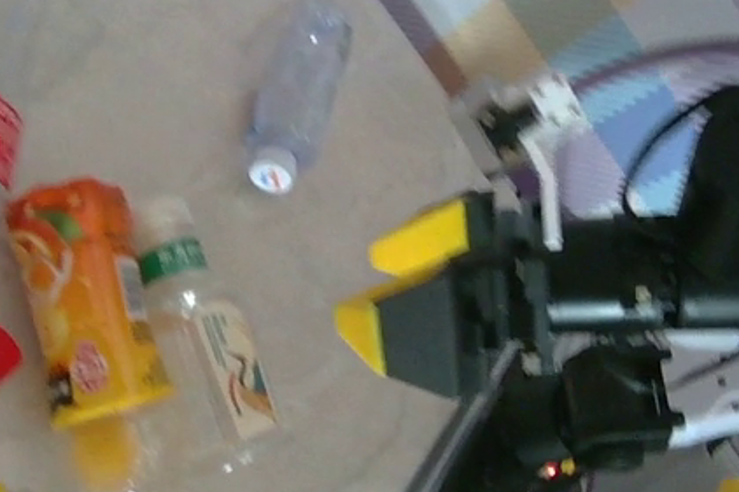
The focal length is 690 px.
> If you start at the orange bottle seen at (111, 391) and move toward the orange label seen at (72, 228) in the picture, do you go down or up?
up
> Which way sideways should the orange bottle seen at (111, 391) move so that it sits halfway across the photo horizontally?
right
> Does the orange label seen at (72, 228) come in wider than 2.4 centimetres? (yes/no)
yes
